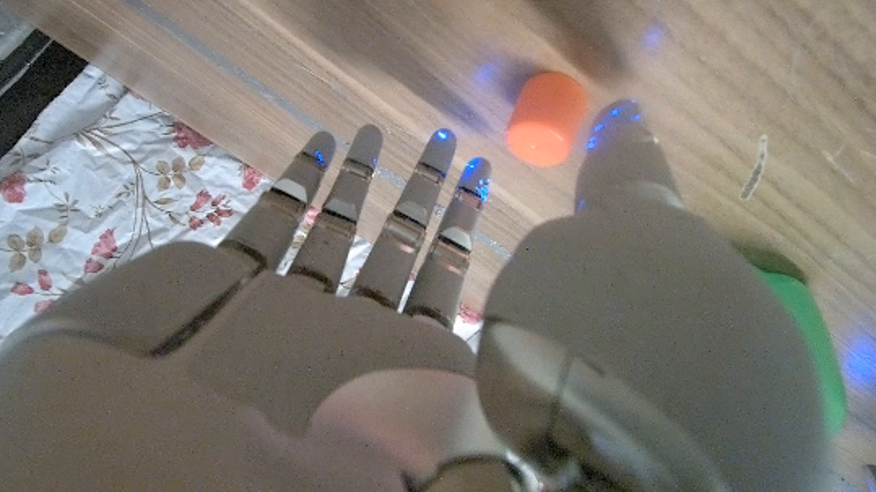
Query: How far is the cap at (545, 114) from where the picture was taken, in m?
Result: 0.140 meters.
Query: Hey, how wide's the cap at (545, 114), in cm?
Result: 2.7 centimeters.
